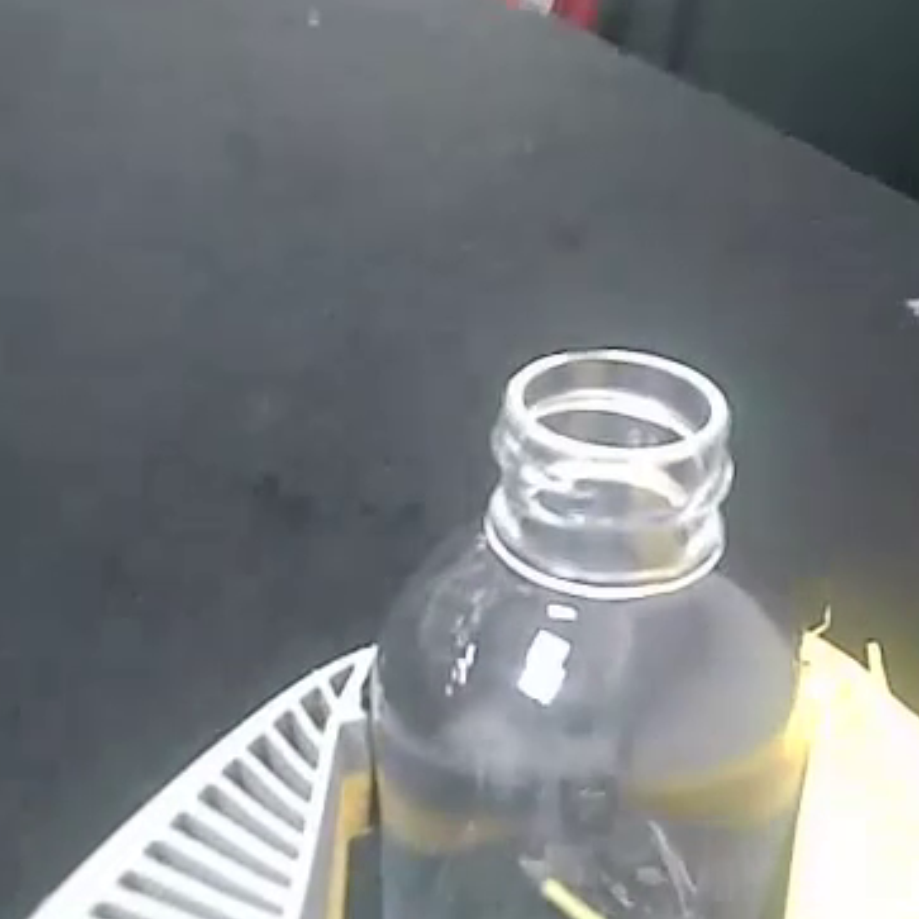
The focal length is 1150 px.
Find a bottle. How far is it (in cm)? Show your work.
Position in the image: (583, 694)
Edges: (375, 748), (798, 748)
Size in the image = 798 - 375 = 423 px
Real size ≈ 4.1 cm
Depth = focal length × real size / size in the image = 1150 × 4.1 / 423 = 11.1 cm
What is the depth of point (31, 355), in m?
0.318
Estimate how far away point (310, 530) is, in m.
0.293
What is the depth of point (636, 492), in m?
0.101
